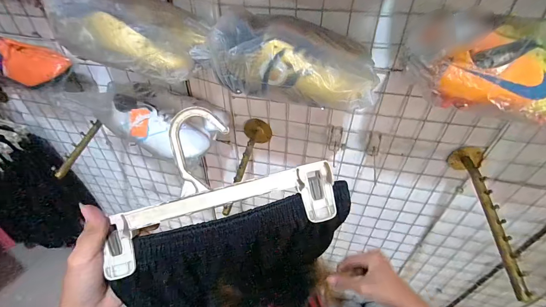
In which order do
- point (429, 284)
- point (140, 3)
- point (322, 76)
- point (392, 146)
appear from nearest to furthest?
point (322, 76), point (140, 3), point (392, 146), point (429, 284)

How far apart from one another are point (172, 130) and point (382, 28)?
0.417 metres

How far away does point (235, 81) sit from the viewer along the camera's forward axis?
1.282 feet

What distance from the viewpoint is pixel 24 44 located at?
58.6cm

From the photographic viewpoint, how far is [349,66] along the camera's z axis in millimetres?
391

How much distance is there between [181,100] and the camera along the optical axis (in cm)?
58.5

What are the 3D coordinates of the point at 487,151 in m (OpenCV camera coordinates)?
(0.479, -0.004, 0.576)

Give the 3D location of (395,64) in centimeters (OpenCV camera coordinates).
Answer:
(23.8, -17.3, 50.2)

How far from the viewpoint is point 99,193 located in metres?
1.052

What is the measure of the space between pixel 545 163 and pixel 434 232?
1.060 feet

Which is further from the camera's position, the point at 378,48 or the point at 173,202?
the point at 378,48

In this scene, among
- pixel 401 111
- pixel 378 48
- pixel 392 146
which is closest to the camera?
pixel 378 48

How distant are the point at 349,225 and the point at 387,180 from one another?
9.07 inches

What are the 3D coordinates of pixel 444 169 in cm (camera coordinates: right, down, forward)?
(42.0, 3.9, 63.4)

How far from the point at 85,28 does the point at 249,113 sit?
1.172 ft

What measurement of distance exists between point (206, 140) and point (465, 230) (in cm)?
76.3

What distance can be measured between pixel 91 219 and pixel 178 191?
28.46 inches

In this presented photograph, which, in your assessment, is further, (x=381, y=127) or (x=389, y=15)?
(x=381, y=127)

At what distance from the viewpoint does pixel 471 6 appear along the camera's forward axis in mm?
425

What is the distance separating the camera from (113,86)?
65.6 centimetres

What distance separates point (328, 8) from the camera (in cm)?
46.6

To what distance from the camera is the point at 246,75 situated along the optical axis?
380mm

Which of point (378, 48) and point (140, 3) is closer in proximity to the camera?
point (140, 3)
